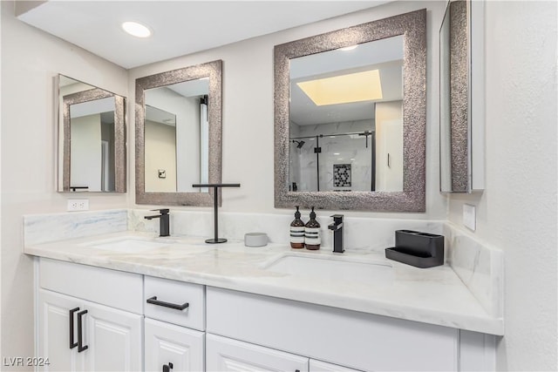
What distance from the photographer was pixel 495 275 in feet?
2.07

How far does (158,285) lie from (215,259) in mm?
232

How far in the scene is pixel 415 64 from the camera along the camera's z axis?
47.8 inches

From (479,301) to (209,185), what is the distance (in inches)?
48.4

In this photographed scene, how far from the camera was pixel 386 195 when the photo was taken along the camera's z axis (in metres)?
1.25

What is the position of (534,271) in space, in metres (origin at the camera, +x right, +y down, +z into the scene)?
(0.48, 0.16, 0.50)

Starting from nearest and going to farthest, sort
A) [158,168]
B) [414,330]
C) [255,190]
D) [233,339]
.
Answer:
[414,330], [233,339], [255,190], [158,168]

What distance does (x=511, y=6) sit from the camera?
0.59 metres

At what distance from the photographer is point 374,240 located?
4.13 ft

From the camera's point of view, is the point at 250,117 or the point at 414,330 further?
the point at 250,117

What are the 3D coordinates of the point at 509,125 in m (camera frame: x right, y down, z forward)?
(0.52, -0.14, 0.60)

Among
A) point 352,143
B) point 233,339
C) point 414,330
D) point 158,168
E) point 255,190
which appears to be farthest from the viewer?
point 158,168

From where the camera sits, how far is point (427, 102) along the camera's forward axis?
120 cm

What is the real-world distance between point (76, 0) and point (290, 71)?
1.06 meters

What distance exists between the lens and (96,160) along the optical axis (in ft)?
5.69

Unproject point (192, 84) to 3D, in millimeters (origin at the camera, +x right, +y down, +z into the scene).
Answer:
(-555, -647, 1728)

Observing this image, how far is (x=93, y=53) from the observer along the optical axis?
1728 mm

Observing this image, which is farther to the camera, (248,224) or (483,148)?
(248,224)

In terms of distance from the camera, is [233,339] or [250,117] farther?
[250,117]

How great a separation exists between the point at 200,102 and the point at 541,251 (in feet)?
5.50

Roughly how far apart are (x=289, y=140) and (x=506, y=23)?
3.16 ft

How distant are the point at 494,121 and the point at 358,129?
650mm

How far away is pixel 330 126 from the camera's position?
1.35 meters
